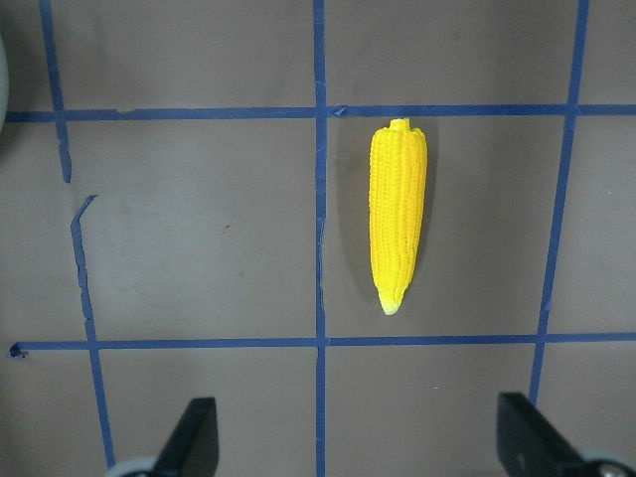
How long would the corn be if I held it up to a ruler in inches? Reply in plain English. I'd guess 7.2 inches.
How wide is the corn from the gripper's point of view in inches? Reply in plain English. I'd say 1.8 inches.
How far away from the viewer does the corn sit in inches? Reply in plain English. It's 15.5 inches away.
